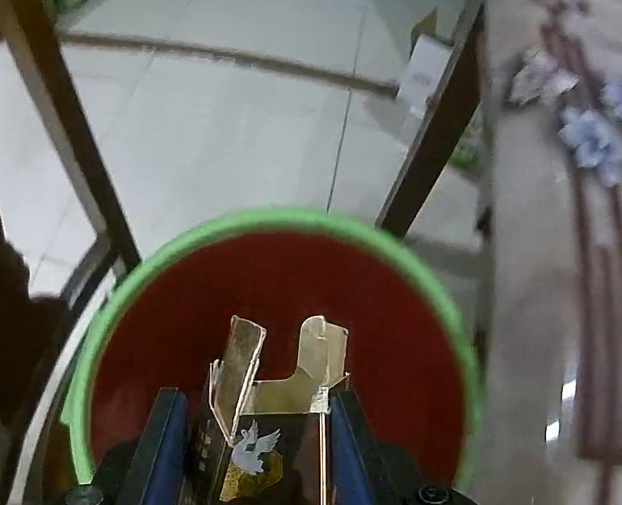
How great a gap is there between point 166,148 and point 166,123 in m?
0.088

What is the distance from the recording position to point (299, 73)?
1372 mm

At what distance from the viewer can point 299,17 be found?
1.524m

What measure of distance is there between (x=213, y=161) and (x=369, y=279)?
92.1 centimetres

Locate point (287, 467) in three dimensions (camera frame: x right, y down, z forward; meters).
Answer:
(-0.005, 0.049, 0.105)

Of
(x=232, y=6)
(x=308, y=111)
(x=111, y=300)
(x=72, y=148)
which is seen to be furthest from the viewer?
(x=232, y=6)

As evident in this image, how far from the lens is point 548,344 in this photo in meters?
0.227

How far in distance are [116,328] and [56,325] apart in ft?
0.632

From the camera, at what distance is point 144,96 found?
1255mm

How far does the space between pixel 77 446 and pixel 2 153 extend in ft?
3.855

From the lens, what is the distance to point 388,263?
0.310 meters

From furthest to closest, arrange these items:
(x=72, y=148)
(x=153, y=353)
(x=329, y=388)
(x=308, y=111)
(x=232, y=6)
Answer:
(x=232, y=6), (x=308, y=111), (x=72, y=148), (x=153, y=353), (x=329, y=388)

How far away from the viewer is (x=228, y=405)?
0.113 metres

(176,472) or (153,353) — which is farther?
(153,353)

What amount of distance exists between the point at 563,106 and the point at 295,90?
3.612 ft

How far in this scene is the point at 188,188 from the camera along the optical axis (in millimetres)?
1127

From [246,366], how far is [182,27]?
5.089ft

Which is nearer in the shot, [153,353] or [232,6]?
[153,353]

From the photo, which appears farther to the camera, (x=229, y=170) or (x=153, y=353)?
(x=229, y=170)

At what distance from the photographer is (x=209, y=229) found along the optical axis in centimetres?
30.5

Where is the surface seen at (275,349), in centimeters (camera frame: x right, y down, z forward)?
(-2.8, 7.7, 39.1)

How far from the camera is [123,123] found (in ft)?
3.933

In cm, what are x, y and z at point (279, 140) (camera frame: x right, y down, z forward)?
(-7.6, -28.5, 123.3)
